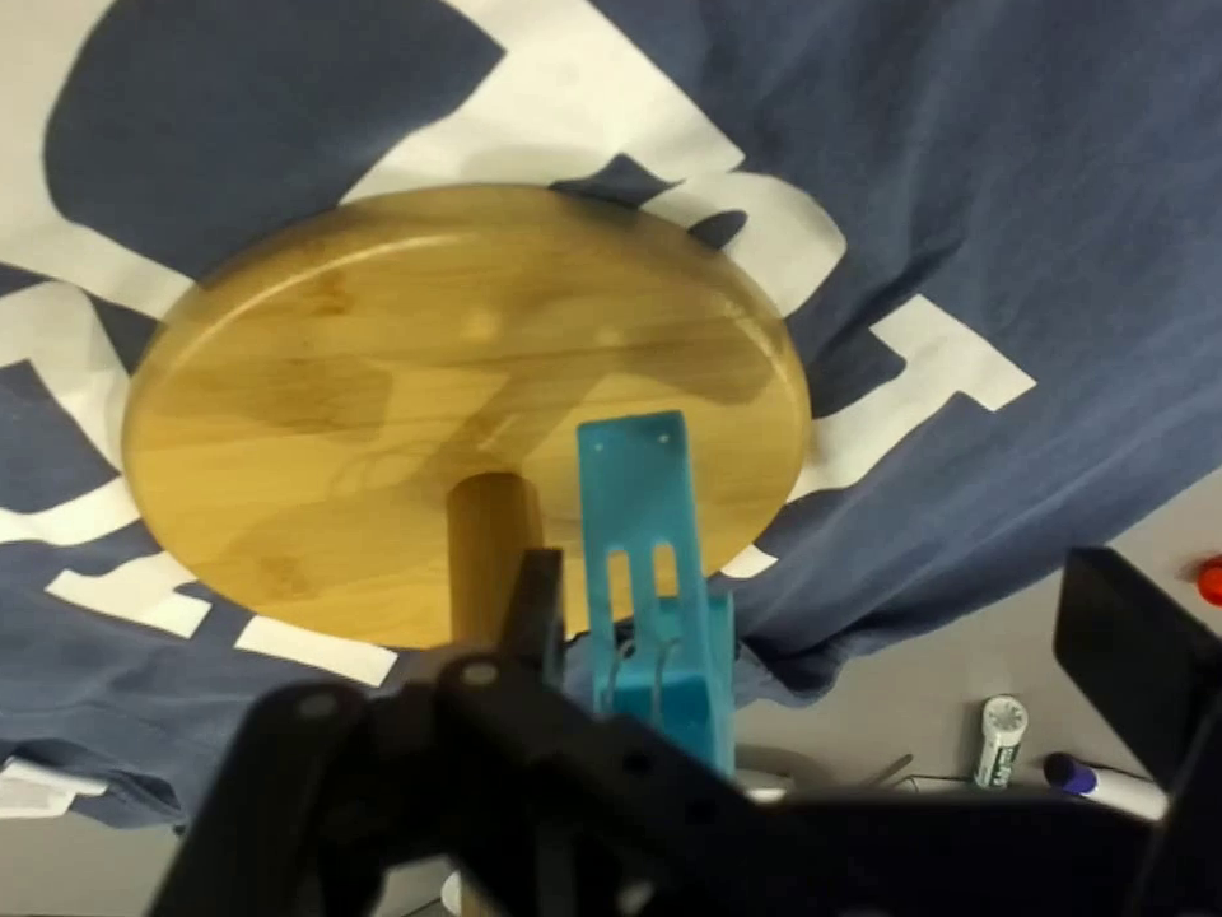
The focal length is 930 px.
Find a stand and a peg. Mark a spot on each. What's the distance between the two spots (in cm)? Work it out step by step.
Stand: at (434, 358), depth ≈ 19.2 cm
Peg: at (494, 558), depth ≈ 21.0 cm
Gap across the image ≈ 4.4 cm
Depth gap = 21.0 - 19.2 = 1.8 cm
Straight-line distance = √(gap across the image² + depth gap²) = √(4.4² + 1.8²) = 4.8 cm
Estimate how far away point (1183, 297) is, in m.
0.228
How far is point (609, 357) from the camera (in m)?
0.199
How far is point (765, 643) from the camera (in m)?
0.332
